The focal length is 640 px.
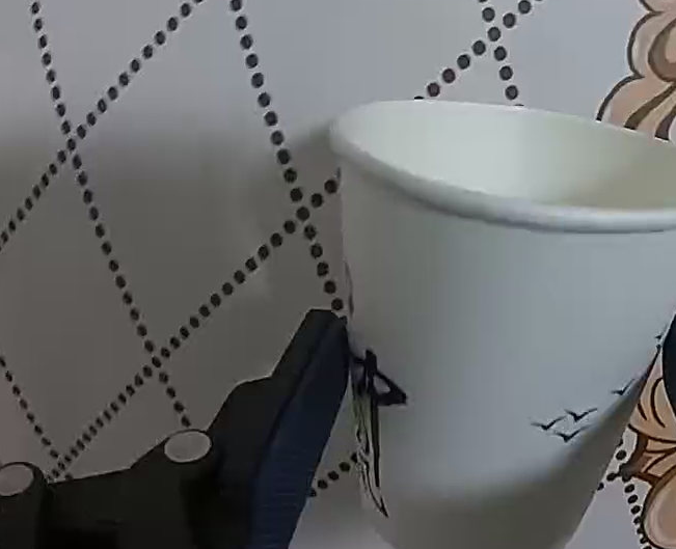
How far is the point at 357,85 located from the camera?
145 millimetres

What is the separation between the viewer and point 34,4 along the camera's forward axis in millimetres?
151

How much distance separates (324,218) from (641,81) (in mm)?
84

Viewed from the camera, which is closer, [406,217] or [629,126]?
[406,217]

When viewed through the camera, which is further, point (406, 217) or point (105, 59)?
point (105, 59)

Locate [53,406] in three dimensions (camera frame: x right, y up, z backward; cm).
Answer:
(-9.2, -4.5, -18.8)

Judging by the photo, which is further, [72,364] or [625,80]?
[72,364]

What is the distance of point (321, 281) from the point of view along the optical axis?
16.1 centimetres

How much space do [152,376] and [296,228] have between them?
63 mm

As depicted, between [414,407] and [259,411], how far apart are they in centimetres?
2.5

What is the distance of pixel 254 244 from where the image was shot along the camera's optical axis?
16.1 cm

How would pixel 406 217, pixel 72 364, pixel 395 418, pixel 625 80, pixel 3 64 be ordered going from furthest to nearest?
1. pixel 72 364
2. pixel 3 64
3. pixel 625 80
4. pixel 395 418
5. pixel 406 217

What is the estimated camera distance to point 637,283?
8.1 cm

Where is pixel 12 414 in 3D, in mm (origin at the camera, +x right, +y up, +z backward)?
(-111, -51, -193)

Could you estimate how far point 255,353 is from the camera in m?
0.170

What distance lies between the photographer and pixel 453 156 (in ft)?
0.431

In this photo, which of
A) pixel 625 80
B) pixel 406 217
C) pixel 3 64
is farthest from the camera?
pixel 3 64

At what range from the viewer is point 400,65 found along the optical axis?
14.2 centimetres

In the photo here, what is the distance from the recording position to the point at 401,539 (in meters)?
0.121

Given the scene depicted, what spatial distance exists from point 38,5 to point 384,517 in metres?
0.152

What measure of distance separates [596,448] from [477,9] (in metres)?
0.099

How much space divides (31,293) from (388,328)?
129mm

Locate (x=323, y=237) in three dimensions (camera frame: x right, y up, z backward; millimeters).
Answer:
(-4, 9, -157)
